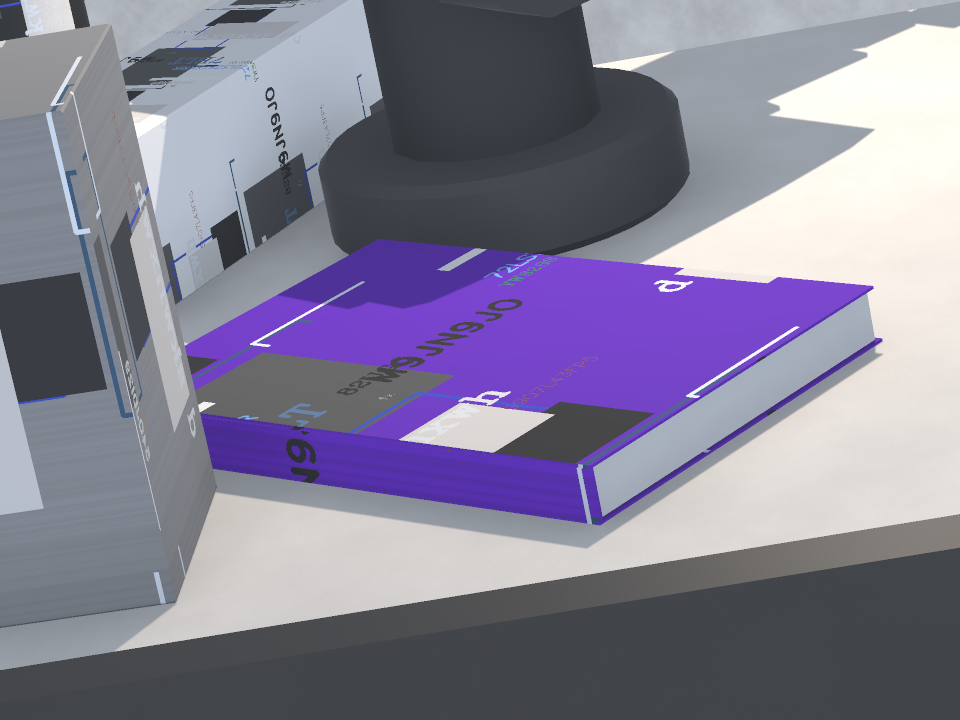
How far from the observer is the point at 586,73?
66.58 inches

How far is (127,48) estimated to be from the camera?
530.9 cm

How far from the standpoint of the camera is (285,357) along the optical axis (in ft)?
5.082

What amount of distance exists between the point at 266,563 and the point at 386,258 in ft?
0.758

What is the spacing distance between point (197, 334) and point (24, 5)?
0.766ft

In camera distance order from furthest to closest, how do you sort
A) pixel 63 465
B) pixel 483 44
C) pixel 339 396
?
1. pixel 483 44
2. pixel 339 396
3. pixel 63 465

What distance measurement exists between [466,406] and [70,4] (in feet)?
1.430

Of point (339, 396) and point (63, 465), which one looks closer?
point (63, 465)

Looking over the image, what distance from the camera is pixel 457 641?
104.6 centimetres

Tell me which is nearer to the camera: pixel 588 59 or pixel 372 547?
pixel 372 547

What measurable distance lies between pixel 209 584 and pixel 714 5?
3.520 meters

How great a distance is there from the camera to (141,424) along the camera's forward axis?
1397mm

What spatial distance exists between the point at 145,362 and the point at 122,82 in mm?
97

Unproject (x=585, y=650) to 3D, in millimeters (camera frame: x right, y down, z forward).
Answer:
(25, 69, 1045)

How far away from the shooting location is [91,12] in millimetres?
5313

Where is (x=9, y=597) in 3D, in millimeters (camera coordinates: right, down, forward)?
(-151, 76, 1414)

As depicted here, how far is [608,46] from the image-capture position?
4.979 metres

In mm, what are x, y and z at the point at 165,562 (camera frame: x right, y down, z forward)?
(-101, 65, 1405)

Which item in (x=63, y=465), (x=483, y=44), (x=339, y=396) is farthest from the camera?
(x=483, y=44)

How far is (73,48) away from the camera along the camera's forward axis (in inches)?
55.89

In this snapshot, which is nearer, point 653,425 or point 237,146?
point 653,425

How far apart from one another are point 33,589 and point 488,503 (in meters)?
0.150

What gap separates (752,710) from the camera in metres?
1.050
